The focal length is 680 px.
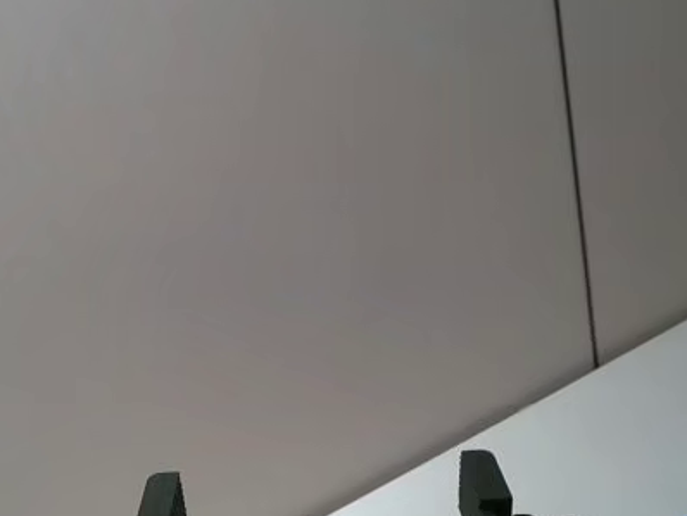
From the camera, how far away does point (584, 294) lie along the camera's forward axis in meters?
0.56

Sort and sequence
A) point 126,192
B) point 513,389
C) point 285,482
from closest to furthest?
point 126,192 < point 285,482 < point 513,389

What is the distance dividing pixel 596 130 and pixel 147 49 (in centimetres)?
33.3

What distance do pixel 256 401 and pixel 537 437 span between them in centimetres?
21.6

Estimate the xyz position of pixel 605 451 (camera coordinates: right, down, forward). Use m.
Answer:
(0.185, 0.137, 0.493)

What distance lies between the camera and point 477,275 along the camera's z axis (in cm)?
50.3

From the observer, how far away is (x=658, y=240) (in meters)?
0.58

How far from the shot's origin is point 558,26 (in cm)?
47.9

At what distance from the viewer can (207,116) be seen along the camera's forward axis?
0.38 meters

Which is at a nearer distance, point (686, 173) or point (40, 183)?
point (40, 183)

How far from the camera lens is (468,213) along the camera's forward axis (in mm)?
485

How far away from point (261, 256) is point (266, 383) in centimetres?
8.8

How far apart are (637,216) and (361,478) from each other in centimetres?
30.3

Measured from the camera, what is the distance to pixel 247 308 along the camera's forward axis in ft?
1.40

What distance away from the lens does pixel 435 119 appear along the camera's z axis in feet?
1.48

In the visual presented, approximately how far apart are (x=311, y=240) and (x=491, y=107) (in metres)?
0.15

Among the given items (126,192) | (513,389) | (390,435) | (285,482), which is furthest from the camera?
(513,389)

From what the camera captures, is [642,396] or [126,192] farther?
[642,396]

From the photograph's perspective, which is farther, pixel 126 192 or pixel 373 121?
pixel 373 121

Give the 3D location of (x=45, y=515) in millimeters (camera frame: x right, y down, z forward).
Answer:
(-181, 156, 401)

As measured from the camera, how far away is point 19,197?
34.8 centimetres

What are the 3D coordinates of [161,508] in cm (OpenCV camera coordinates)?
(-4.4, 6.0, 16.0)

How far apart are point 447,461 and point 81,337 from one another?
0.28 meters
